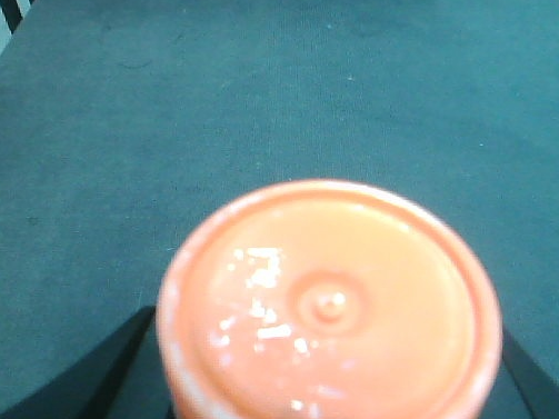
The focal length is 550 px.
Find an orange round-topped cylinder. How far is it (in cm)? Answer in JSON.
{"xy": [330, 325], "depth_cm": 8.1}
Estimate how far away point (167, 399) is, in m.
0.09
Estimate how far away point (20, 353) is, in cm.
41.3
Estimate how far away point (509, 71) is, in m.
0.67
